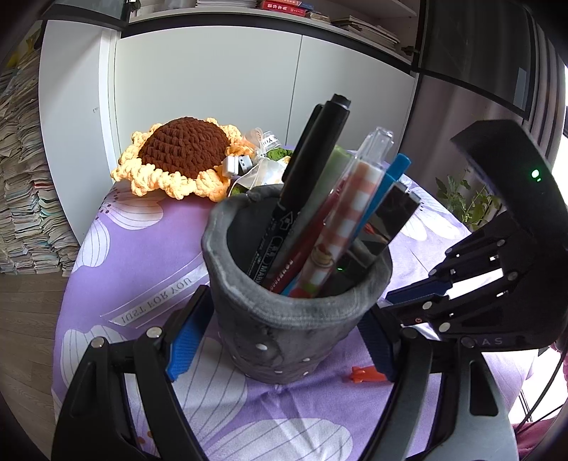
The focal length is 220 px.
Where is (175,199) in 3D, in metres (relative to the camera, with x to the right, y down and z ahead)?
(-0.141, -0.042, 0.253)

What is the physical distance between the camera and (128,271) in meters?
0.16

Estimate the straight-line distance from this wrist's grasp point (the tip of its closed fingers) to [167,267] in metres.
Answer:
0.11

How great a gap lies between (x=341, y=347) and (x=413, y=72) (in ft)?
3.33

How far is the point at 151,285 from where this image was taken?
0.506ft

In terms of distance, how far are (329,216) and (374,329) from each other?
54mm

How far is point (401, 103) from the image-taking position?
2.233 feet

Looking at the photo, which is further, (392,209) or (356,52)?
(356,52)

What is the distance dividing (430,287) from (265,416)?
0.14m

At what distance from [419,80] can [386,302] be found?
989 mm

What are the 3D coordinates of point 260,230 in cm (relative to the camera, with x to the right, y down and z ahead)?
(-1.1, -0.1, 10.1)

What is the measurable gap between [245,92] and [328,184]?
58.9 cm

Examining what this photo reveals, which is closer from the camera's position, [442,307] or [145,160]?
[442,307]

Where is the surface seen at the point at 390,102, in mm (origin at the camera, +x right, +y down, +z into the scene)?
(409, -504, 668)

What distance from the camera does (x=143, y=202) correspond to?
0.24m

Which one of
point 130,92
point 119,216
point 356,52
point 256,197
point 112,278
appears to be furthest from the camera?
point 356,52

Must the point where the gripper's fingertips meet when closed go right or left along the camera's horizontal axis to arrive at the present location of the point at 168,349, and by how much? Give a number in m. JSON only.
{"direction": "left", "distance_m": 0.043}

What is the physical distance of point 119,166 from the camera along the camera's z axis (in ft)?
0.67

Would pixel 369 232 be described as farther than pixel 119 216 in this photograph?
No

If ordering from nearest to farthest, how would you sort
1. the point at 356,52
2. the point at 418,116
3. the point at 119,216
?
the point at 119,216, the point at 356,52, the point at 418,116

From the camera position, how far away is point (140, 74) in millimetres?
359

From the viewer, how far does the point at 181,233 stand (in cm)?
20.9

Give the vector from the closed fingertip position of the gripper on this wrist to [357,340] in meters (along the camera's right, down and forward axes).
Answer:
(0.055, 0.048, 0.013)

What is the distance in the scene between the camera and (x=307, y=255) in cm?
8.2

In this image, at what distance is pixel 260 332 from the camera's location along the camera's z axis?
0.06m

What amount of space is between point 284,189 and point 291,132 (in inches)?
25.35

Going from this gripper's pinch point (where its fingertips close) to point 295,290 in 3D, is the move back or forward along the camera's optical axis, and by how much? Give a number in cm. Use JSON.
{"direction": "back", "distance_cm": 4.6}
